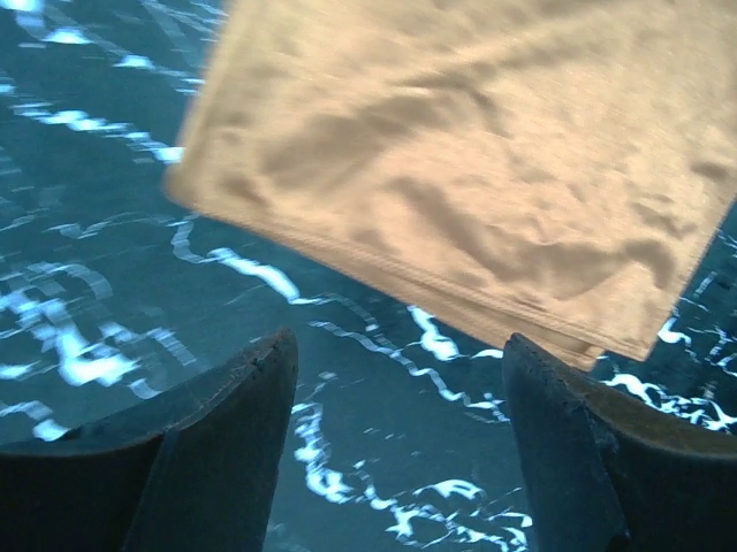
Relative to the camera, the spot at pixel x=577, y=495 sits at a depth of 3 inches.
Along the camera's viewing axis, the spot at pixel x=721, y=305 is 10 inches out.
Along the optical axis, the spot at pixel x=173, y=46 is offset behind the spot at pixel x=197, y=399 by 6 inches.
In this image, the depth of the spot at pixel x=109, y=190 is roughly 10 inches.
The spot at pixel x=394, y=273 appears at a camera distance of 10 inches.
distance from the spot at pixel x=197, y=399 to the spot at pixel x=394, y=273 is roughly 7 inches
